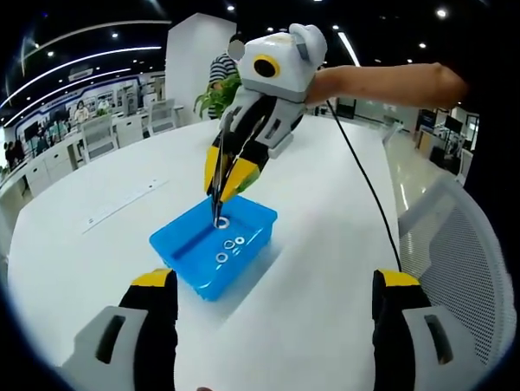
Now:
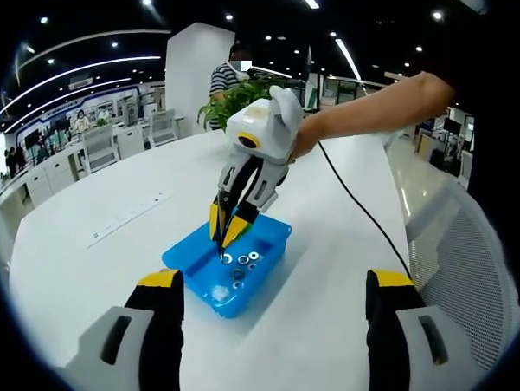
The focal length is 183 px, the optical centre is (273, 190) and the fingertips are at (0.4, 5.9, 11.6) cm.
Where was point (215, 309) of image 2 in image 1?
[198, 291]
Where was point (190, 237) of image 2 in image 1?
[178, 219]
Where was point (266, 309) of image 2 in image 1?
[248, 294]
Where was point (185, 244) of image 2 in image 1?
[175, 226]
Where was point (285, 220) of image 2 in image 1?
[272, 207]
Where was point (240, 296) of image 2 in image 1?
[223, 279]
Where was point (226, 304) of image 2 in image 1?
[208, 286]
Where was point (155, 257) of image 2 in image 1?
[145, 240]
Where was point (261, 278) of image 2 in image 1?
[245, 263]
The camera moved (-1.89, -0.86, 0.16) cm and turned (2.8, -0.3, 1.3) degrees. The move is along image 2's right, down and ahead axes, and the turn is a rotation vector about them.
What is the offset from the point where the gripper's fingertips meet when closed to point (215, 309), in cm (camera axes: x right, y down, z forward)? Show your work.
Match in image 1: (198, 291)
Lens distortion: too large to triangulate
Estimated depth ~ 15.9 cm
Right of the camera ~ -6.2 cm
Down from the camera ~ 12.7 cm
Offset = (right, down, depth) - fingertips = (-6.2, 12.7, 15.9) - (0.4, 5.9, 11.6) = (-6.6, 6.8, 4.3) cm
Between the fingers? no
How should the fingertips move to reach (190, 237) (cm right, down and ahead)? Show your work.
Match in image 1: (178, 219)
Lens distortion: too large to triangulate
Estimated depth ~ 24.7 cm
Right of the camera ~ -12.4 cm
Down from the camera ~ 6.9 cm
Offset = (right, down, depth) - fingertips = (-12.4, 6.9, 24.7) - (0.4, 5.9, 11.6) = (-12.8, 1.0, 13.1) cm
Between the fingers? no
